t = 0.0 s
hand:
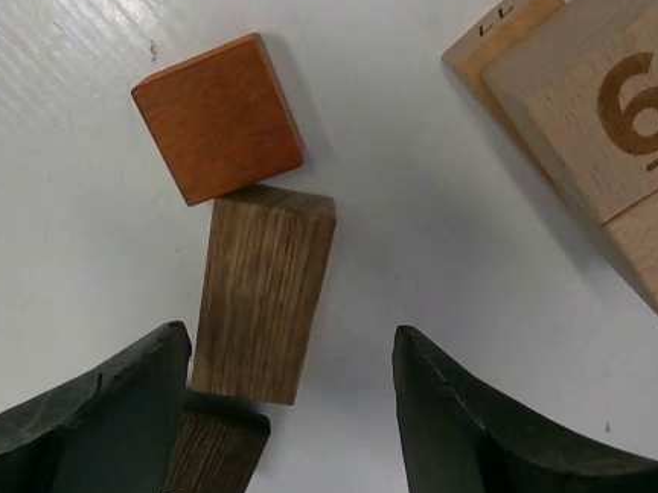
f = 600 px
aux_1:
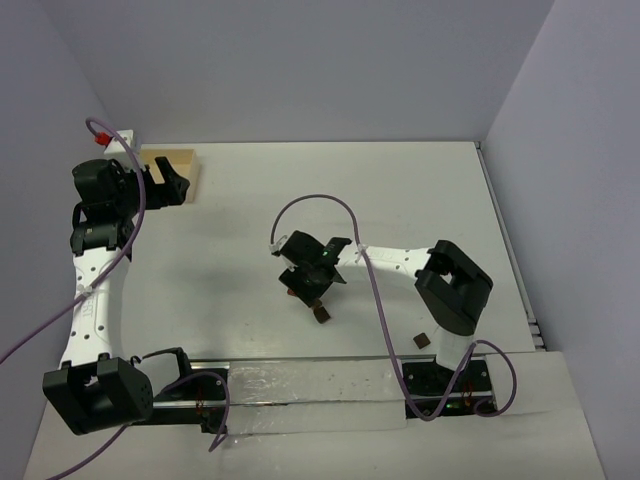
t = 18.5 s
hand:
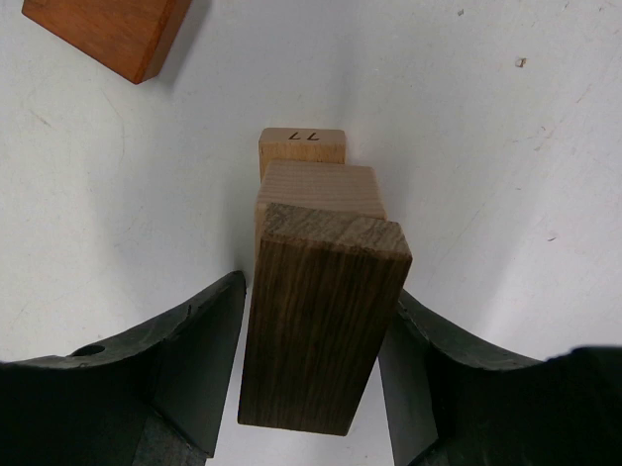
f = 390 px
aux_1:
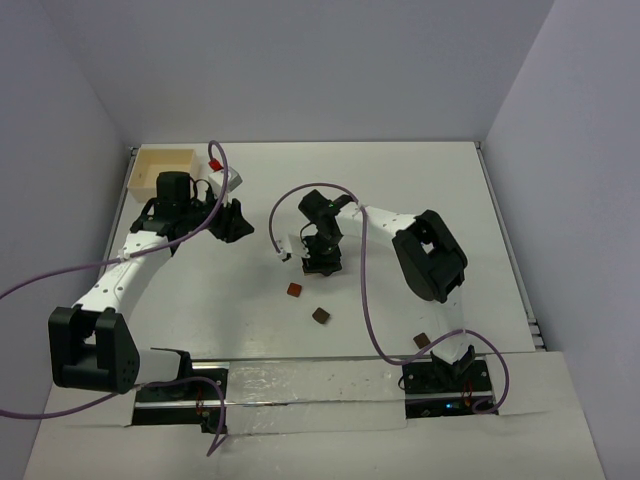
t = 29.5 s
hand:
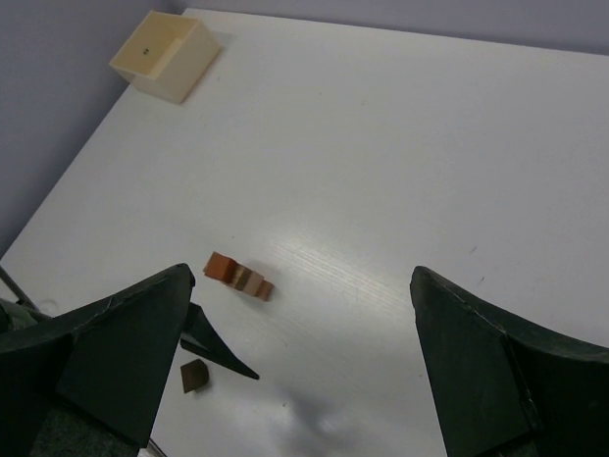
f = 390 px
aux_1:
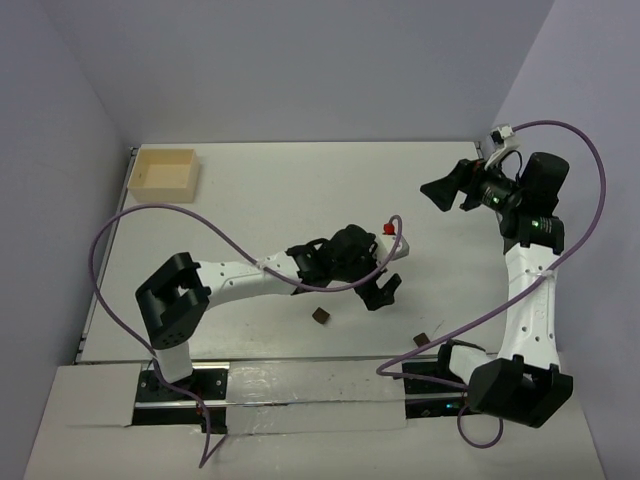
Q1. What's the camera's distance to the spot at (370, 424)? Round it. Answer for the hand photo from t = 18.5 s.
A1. 20 centimetres

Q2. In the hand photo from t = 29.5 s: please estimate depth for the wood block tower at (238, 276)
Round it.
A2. 47 centimetres

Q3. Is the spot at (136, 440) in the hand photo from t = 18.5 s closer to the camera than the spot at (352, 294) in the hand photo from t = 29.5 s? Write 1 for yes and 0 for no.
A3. 1

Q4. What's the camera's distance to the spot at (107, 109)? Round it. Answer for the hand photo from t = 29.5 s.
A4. 89 centimetres

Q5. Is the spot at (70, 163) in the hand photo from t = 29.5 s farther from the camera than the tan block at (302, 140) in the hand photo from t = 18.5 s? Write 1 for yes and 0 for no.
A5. 1

